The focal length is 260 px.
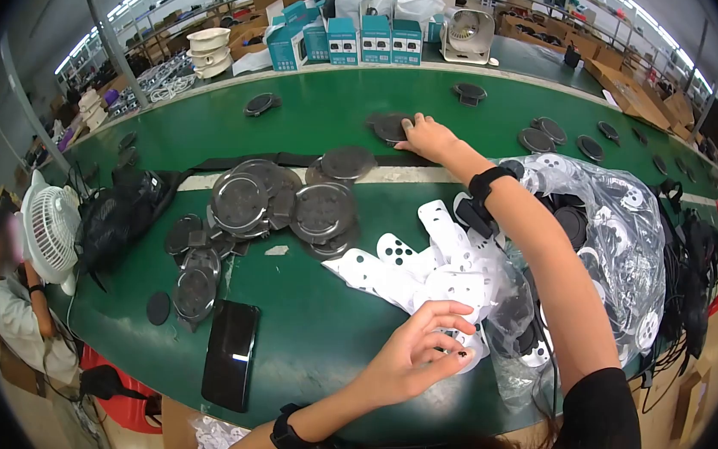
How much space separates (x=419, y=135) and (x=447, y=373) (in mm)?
356

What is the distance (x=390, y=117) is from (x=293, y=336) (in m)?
0.43

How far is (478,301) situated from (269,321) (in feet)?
0.90

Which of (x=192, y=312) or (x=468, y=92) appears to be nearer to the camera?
(x=192, y=312)

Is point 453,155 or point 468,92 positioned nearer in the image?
point 453,155

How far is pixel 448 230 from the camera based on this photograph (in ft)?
1.19

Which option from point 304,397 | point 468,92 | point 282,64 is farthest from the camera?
point 282,64

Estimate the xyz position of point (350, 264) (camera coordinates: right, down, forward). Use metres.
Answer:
(-0.012, 0.055, 0.359)

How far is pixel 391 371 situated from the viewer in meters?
0.20

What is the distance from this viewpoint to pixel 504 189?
28.0cm

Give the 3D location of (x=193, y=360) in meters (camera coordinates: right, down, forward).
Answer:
(-0.240, 0.199, 0.290)

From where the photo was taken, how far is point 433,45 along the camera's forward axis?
727mm

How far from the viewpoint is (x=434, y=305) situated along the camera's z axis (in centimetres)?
22.8

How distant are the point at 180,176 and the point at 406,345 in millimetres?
552

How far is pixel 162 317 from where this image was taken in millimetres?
323

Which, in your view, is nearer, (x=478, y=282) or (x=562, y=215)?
(x=478, y=282)

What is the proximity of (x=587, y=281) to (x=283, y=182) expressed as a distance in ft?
1.41

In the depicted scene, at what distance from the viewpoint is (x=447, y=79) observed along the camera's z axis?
727 millimetres

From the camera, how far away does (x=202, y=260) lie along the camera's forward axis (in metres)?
0.36

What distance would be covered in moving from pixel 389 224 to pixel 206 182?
1.237 ft

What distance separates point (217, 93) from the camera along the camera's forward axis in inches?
30.72

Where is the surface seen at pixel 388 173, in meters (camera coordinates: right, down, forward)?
(0.051, -0.087, 0.441)

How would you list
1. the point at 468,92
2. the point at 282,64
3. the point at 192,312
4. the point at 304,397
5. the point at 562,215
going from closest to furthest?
1. the point at 304,397
2. the point at 192,312
3. the point at 562,215
4. the point at 468,92
5. the point at 282,64
